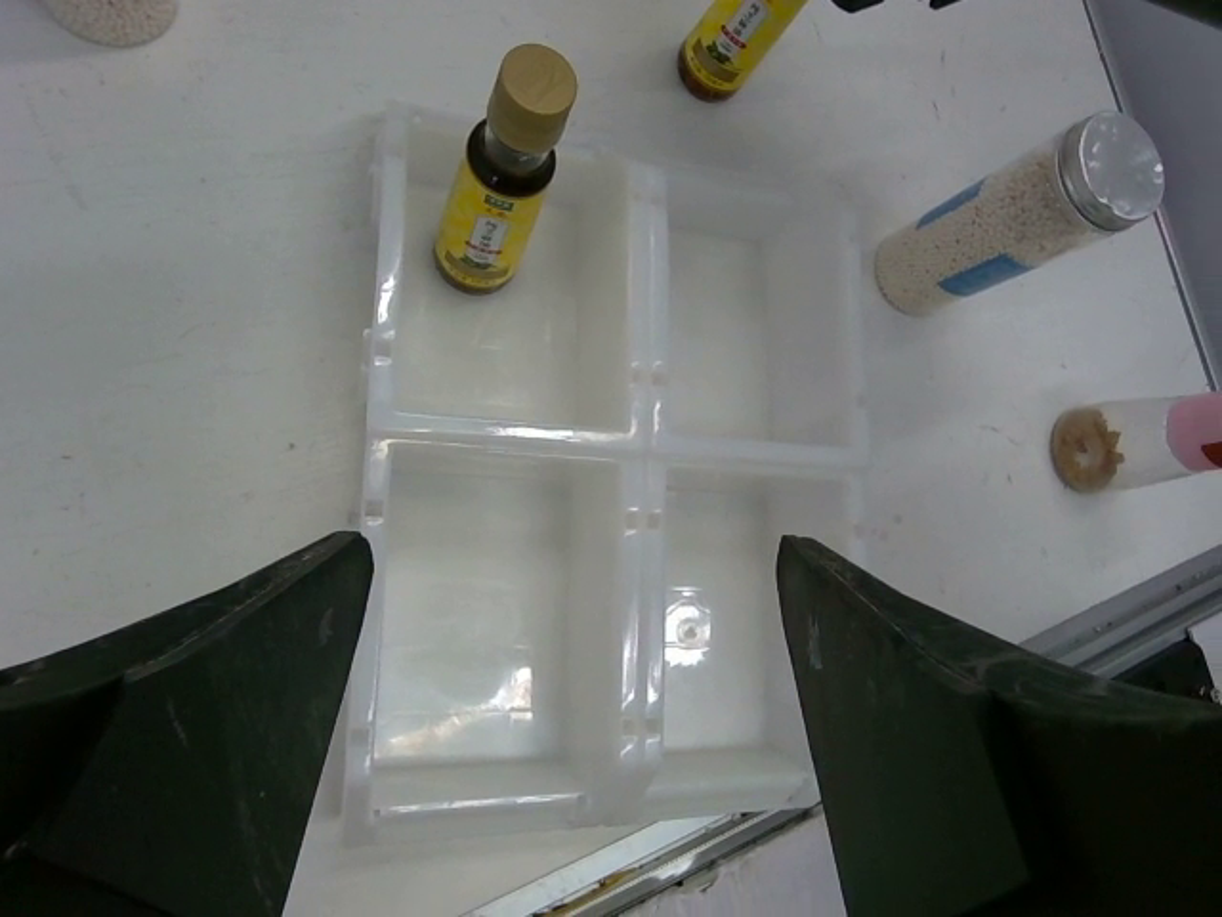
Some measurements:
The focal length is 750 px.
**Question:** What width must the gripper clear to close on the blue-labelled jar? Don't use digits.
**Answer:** Fifty-six millimetres.

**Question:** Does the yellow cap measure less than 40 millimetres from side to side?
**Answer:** Yes.

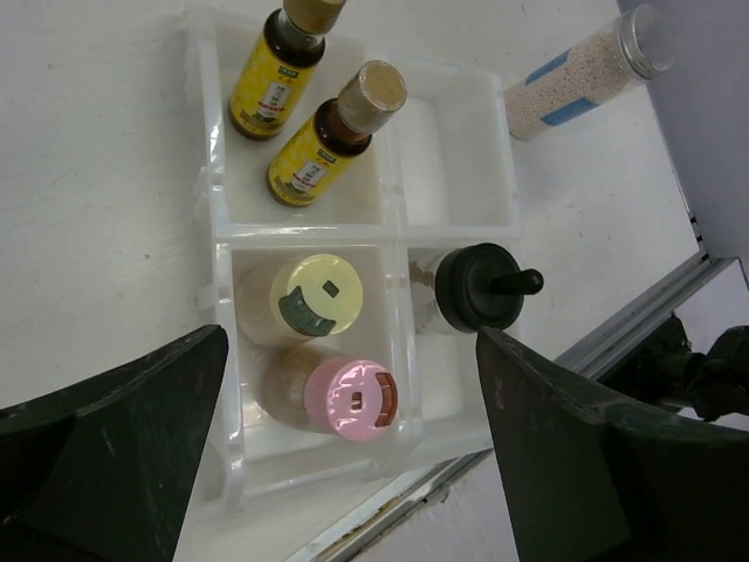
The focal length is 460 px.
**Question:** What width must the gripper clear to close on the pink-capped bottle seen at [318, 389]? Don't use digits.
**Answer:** Forty-seven millimetres.

